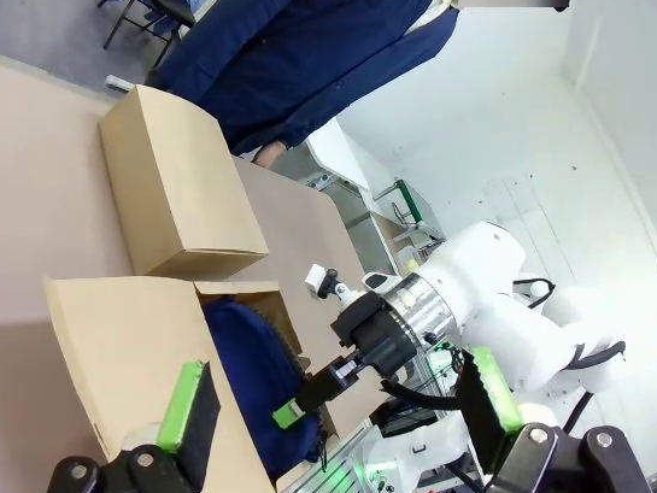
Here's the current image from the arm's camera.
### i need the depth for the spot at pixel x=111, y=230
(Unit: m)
around 0.481 m

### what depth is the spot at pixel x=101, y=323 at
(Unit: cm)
around 29.3 cm

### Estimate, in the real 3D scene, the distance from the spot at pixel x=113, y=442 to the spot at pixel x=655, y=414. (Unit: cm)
around 384.6 cm

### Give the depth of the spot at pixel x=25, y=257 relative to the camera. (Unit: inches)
around 14.1 in

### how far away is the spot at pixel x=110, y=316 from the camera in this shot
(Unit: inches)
around 12.1 in

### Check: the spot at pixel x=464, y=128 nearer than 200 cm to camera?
no

